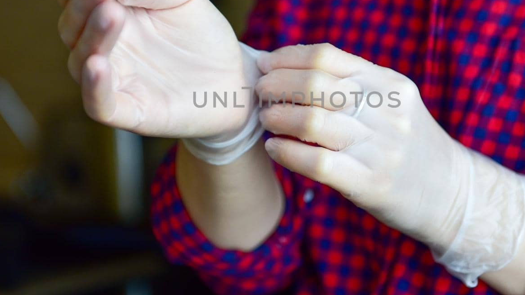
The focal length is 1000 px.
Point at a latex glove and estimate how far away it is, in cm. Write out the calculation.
Pixel: (392, 156)
Edges: (257, 59), (515, 247)
Apparent size = √((515 − 257)² + (247 − 59)²) = 319 px
Real size ≈ 16.4 cm
Distance from the camera = focal length × real size / apparent size = 1000 × 16.4 / 319 = 51.4 cm
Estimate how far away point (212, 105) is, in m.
0.50
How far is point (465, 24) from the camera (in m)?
0.59
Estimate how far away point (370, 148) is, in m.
0.51
